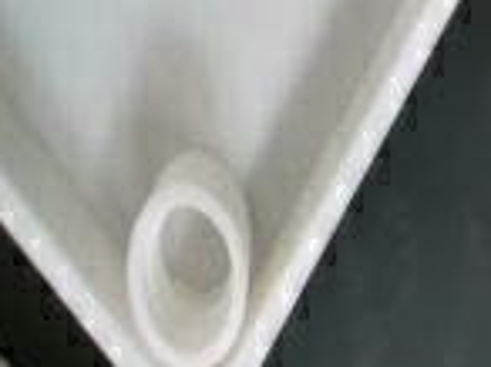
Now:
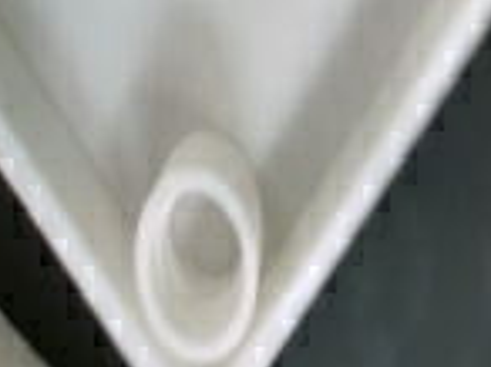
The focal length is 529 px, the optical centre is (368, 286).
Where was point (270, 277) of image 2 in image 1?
[261, 279]
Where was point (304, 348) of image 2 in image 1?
[297, 347]
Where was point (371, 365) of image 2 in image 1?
[363, 354]
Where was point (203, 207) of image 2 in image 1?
[193, 224]
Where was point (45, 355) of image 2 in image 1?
out of view
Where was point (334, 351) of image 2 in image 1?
[327, 346]
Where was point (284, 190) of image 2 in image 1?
[270, 196]
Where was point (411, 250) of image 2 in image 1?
[396, 237]
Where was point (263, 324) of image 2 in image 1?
[255, 326]
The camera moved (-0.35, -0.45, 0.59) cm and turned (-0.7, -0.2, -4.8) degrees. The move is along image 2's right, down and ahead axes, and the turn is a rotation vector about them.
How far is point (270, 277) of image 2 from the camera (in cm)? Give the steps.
Match in image 1: (261, 279)
Lens distortion: small
Without the rotation = (261, 279) rotated by (0.7, 0.2, 4.8) degrees = (264, 264)
Disparity in y = 264 - 277 = -13 px
Pixels from centre = 264 - 286 = -22 px
Depth = (focal length * move down - pixels from centre * move ahead) / disparity = (529 * (-0.45) - (-22) * 0.59) / (-13) = (-238.05 - (-12.98)) / (-13) = -225.07 / (-13) = 17.3 cm
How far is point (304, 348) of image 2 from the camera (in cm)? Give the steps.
Match in image 1: (297, 347)
Lens distortion: small, but non-square pixels can throw off triangulation
Depth: about 18.9 cm
